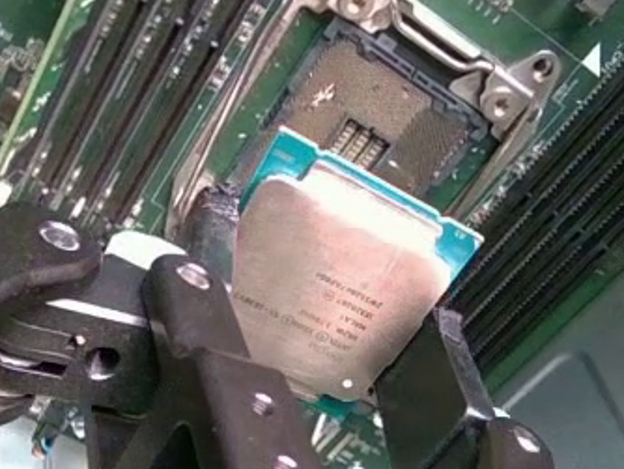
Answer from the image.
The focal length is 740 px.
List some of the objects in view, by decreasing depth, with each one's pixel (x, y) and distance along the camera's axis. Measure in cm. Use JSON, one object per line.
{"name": "metal CPU socket", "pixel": [368, 103], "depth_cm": 19.6}
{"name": "metal CPU socket", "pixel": [333, 277], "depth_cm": 14.3}

